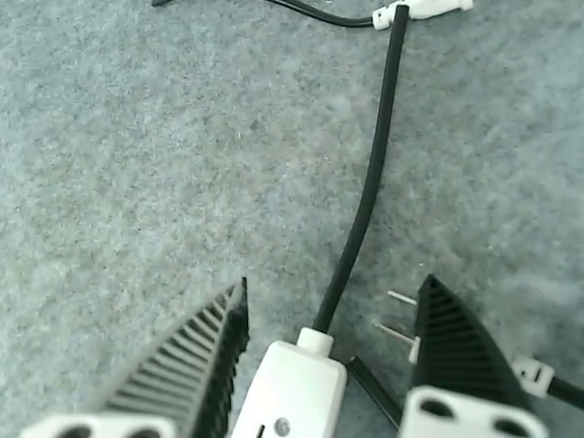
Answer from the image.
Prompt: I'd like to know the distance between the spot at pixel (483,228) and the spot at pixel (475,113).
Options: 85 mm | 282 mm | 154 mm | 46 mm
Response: 46 mm

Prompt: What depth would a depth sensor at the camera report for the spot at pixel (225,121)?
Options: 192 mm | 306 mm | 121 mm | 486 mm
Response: 192 mm

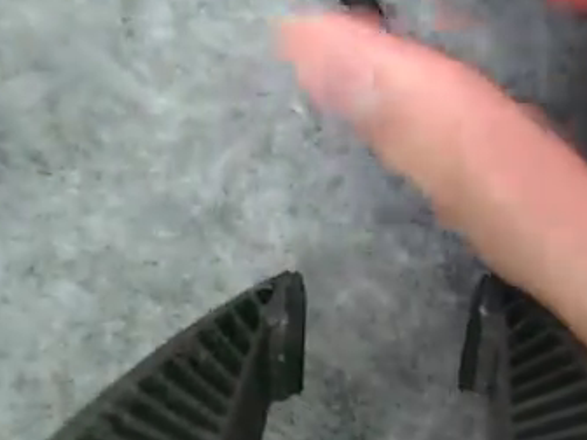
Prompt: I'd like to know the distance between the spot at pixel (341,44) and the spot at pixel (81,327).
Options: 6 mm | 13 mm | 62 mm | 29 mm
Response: 62 mm

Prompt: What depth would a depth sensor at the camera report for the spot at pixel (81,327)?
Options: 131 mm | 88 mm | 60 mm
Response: 131 mm

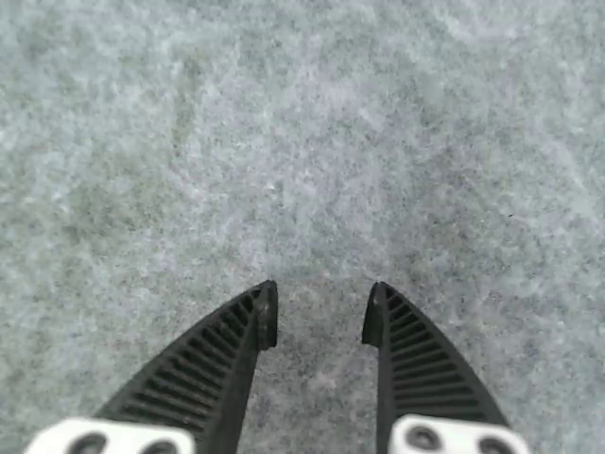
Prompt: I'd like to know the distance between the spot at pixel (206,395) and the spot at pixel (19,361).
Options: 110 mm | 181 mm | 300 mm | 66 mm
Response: 66 mm

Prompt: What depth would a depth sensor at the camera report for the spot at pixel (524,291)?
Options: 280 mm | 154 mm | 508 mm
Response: 154 mm

